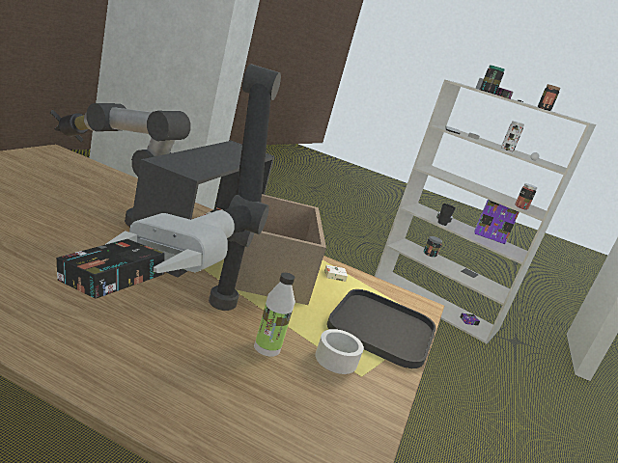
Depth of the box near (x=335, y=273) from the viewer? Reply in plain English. 1.54 m from the camera.
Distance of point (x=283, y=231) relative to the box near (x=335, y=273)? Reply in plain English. About 0.21 m, straight-line.
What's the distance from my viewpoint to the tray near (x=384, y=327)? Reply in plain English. It's 1.35 m away.
